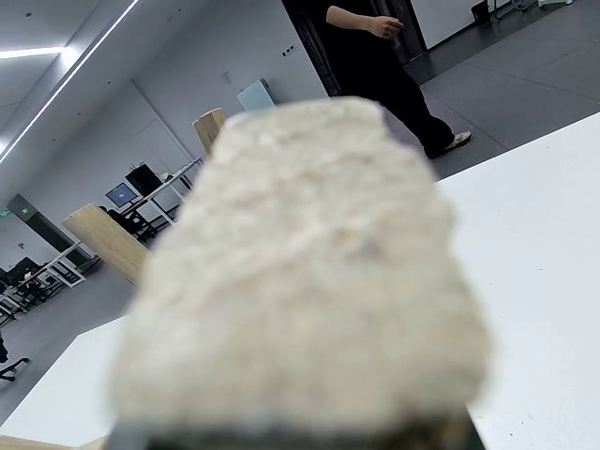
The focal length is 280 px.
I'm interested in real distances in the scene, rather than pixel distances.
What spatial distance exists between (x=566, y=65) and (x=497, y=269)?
235.9 centimetres

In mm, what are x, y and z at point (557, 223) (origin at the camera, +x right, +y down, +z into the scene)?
(252, -17, 276)

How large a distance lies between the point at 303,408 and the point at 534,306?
0.874 ft

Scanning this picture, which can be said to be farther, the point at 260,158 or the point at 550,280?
the point at 550,280

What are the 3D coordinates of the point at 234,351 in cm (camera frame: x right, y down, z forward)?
(-1.0, 1.8, 4.6)

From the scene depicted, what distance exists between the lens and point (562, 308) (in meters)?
0.217

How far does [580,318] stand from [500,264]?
0.250ft

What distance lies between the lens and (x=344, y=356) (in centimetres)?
4.5

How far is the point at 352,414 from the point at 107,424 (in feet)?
1.684

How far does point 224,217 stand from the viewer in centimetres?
6.1

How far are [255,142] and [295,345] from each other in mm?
52

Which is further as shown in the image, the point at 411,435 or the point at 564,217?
the point at 564,217

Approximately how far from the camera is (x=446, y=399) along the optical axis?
4.4cm

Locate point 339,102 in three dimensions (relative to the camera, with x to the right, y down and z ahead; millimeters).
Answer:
(11, -38, 78)

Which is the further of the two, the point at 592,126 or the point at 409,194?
the point at 592,126

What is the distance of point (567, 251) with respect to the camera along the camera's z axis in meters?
0.249

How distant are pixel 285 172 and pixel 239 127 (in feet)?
0.075

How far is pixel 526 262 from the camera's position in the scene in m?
0.262

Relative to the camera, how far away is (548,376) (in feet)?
0.632

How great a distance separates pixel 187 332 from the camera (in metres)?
0.049

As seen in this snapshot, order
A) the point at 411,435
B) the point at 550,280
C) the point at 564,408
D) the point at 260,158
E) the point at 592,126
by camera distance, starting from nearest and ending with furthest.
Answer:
the point at 411,435 → the point at 260,158 → the point at 564,408 → the point at 550,280 → the point at 592,126

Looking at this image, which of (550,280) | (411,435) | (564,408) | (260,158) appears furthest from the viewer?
(550,280)

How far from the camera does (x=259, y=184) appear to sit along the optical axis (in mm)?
66
